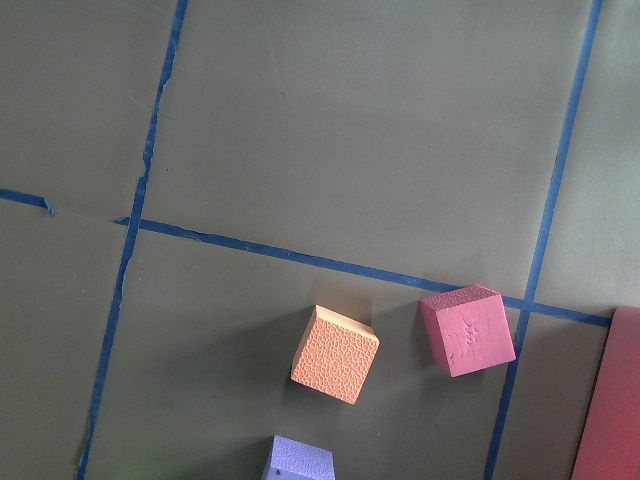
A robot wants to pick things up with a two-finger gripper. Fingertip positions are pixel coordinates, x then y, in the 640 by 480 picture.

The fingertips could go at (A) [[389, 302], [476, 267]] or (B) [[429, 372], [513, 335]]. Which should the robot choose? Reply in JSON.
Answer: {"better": "B", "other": "slips"}

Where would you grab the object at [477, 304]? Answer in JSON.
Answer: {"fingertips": [[421, 351], [511, 326]]}

